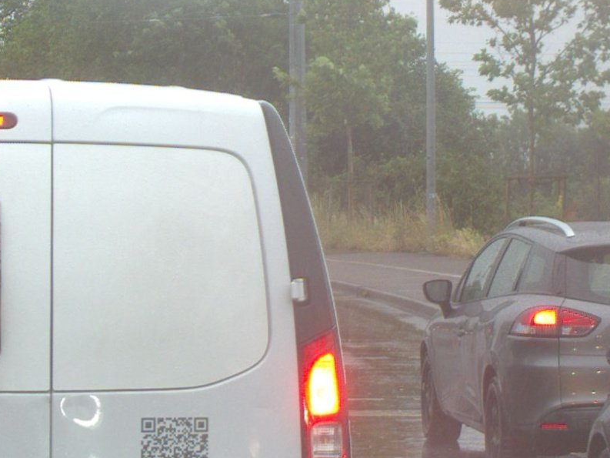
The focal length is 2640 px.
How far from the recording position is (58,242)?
577 centimetres

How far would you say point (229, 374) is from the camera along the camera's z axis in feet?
19.1

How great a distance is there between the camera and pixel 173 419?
5778 millimetres

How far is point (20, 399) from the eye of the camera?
5.73 metres

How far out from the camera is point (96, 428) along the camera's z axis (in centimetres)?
575

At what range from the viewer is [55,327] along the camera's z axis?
5.74m

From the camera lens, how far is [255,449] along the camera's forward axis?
19.1 feet

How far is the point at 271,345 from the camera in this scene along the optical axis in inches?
229

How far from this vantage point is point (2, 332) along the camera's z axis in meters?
5.73
